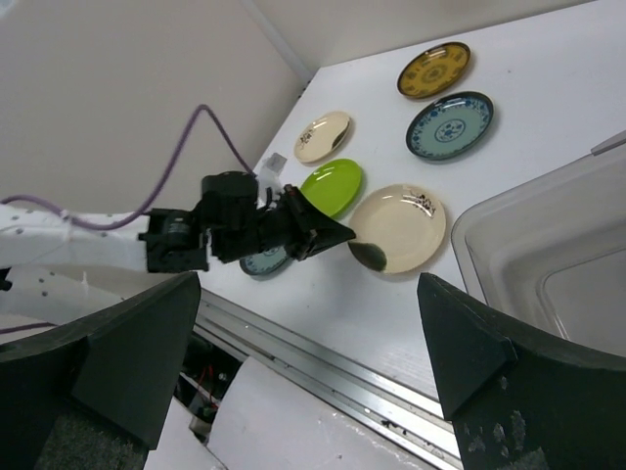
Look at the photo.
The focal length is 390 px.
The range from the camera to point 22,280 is 19 inches.
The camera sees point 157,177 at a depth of 37 inches.
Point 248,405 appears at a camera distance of 23 inches.
